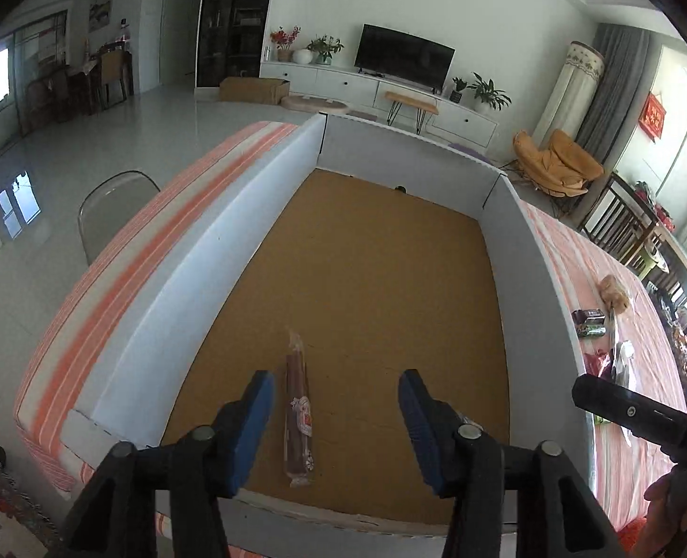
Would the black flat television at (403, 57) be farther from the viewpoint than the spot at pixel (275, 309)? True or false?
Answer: True
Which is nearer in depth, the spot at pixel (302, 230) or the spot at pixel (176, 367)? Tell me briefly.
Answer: The spot at pixel (176, 367), I think.
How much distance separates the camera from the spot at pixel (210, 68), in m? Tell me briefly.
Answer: Close to 2.282 metres.
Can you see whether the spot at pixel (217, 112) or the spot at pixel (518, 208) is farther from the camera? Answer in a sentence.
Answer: The farther one is the spot at pixel (217, 112).
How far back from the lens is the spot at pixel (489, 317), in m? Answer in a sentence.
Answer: The depth is 0.297 metres.
